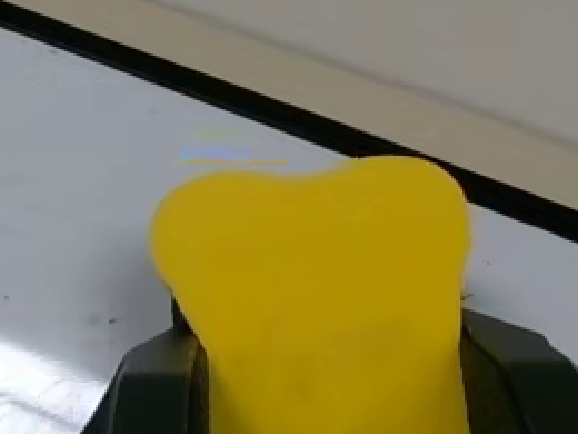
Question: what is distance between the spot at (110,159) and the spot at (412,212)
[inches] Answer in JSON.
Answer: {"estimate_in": 2.2}

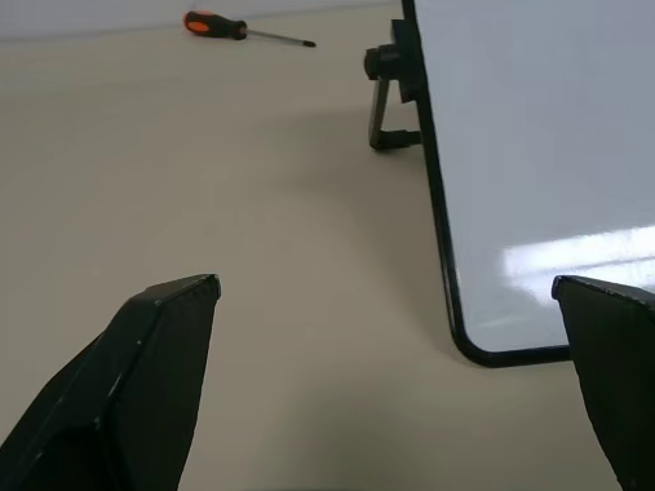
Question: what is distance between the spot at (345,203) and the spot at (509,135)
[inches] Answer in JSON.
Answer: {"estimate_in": 3.5}

